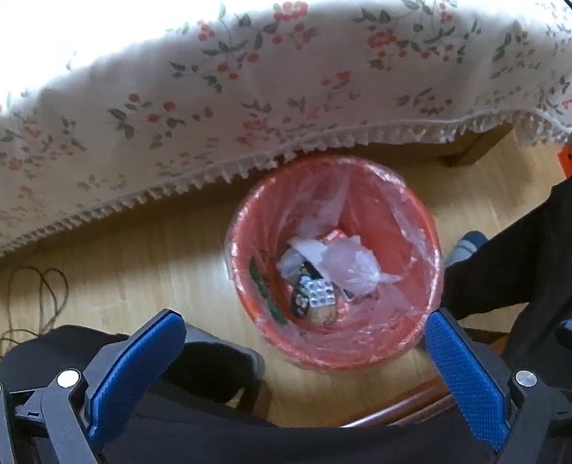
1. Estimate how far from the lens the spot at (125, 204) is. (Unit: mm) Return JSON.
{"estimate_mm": 440}
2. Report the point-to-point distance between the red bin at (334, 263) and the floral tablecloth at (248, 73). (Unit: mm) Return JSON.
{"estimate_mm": 384}
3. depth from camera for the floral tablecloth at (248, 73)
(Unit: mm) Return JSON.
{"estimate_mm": 266}
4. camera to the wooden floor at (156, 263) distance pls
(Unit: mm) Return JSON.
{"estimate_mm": 727}
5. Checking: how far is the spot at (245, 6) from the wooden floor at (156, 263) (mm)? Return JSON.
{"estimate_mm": 646}
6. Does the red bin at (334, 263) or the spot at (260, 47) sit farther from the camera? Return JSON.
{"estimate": "red bin at (334, 263)"}
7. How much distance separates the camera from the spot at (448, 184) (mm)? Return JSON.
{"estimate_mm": 758}
